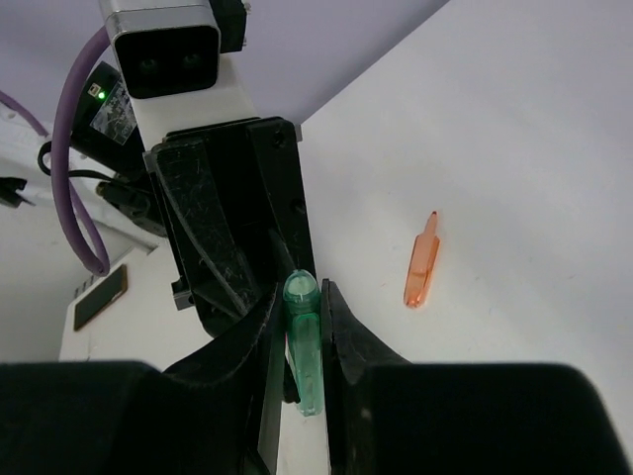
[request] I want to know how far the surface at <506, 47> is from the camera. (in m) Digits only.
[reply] 0.503
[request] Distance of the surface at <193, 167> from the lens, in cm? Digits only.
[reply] 17.0
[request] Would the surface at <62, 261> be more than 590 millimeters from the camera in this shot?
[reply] yes
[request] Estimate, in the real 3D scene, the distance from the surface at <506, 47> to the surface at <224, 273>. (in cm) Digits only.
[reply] 51.4
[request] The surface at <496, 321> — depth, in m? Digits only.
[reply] 0.366
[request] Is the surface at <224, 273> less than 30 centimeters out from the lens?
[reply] yes
